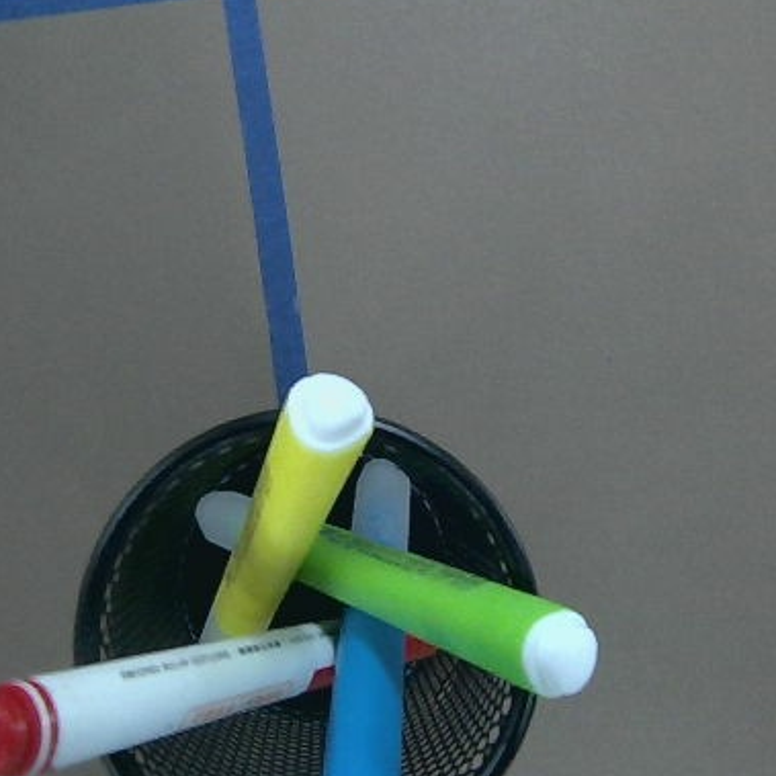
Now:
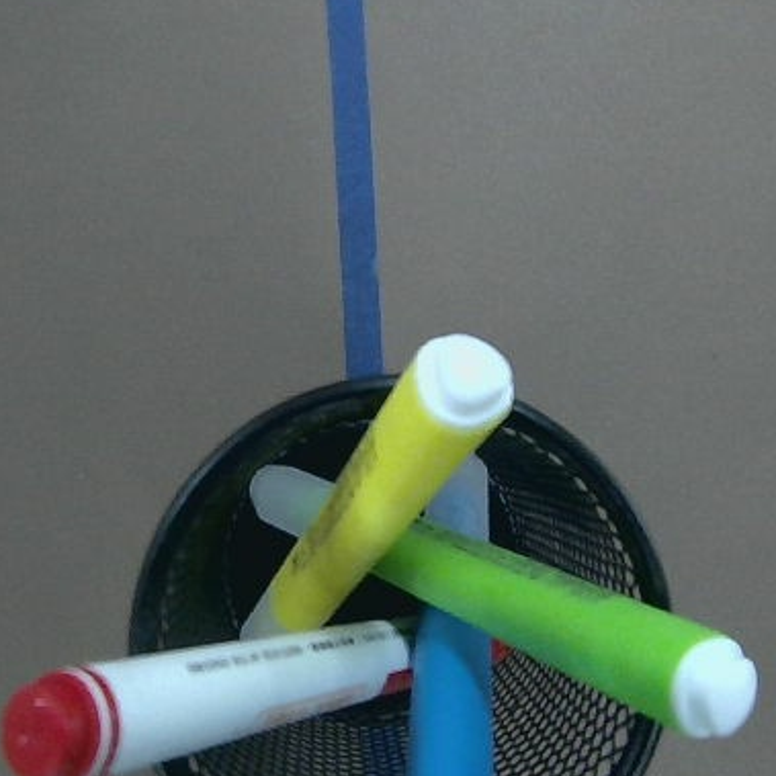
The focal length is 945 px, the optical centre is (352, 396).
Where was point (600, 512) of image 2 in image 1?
[475, 512]
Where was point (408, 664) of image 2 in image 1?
[333, 660]
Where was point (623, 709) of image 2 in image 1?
[506, 681]
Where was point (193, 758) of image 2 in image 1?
[137, 751]
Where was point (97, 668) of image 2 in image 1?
[39, 679]
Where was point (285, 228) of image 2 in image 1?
[212, 276]
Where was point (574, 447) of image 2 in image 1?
[445, 458]
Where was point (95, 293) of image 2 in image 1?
[45, 349]
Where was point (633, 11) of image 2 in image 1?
[511, 54]
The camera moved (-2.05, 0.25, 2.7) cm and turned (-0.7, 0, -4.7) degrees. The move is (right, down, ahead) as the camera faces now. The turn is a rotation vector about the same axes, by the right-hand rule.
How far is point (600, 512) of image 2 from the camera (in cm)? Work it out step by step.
Same point in image 1: (475, 512)
Lens distortion: small
Corrected for the turn = (475, 512) rotated by (0.7, 0, 4.7) degrees = (465, 510)
Disparity in x = 465 - 600 = -135 px
Pixels from centre = 465 - 352 = 113 px
Depth = (focal length * move right - pixels from centre * move ahead) / disparity = (945 * (-2.05) - 113 * 2.7) / (-135) = (-1937.25 - 305.1) / (-135) = -2242.35 / (-135) = 16.6 cm
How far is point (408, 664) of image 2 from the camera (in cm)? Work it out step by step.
Same point in image 1: (333, 660)
Lens distortion: small
Corrected for the turn = (333, 660) rotated by (0.7, 0, 4.7) degrees = (312, 645)
Disparity in x = 312 - 408 = -96 px
Pixels from centre = 312 - 352 = -40 px
Depth = (focal length * move right - pixels from centre * move ahead) / disparity = (945 * (-2.05) - (-40) * 2.7) / (-96) = (-1937.25 - (-108)) / (-96) = -1829.25 / (-96) = 19.1 cm
